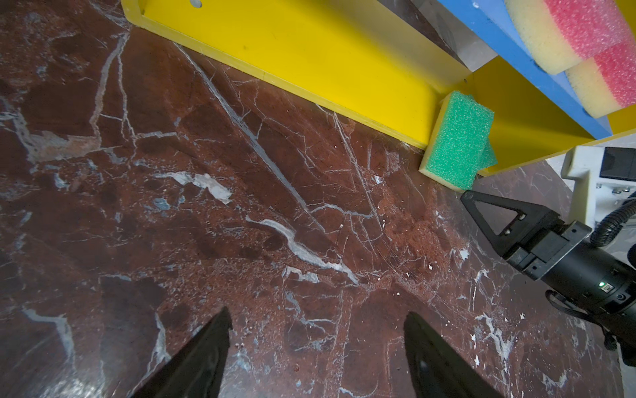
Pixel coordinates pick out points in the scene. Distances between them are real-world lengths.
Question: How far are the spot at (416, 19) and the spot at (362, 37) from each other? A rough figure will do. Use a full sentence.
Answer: From the spot at (416, 19) to the spot at (362, 37) it is 191mm.

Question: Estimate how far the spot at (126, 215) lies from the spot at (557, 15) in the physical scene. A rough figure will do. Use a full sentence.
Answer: Going straight from the spot at (557, 15) to the spot at (126, 215) covers 335mm.

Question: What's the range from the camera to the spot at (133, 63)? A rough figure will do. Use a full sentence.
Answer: From the lens, the spot at (133, 63) is about 175mm away.

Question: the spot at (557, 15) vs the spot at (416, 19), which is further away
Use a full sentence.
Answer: Comparing the spot at (416, 19) and the spot at (557, 15), the more distant object is the spot at (416, 19).

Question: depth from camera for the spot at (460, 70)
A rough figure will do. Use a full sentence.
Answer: The camera sees the spot at (460, 70) at a depth of 413mm.

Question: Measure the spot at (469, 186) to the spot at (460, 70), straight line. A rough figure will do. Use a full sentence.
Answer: The spot at (469, 186) and the spot at (460, 70) sit about 234mm from each other.

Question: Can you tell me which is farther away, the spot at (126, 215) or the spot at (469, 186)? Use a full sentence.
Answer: From the camera's viewpoint, the farther of the spot at (126, 215) and the spot at (469, 186) is the spot at (469, 186).

